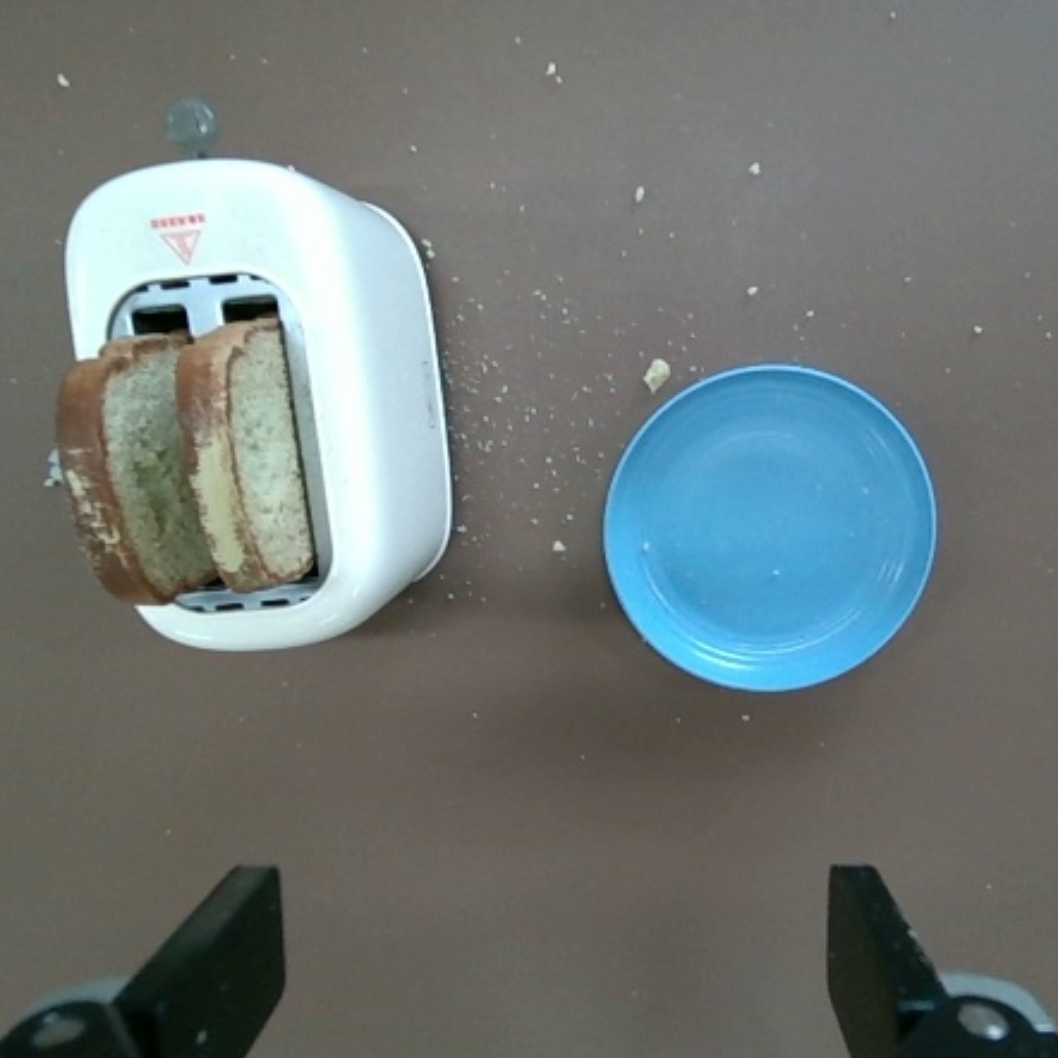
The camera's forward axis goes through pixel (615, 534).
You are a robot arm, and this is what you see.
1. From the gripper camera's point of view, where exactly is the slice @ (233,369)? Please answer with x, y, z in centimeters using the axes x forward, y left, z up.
(34.8, 14.4, 6.2)
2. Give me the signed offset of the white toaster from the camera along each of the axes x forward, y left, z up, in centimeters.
(39.7, 17.4, 12.6)
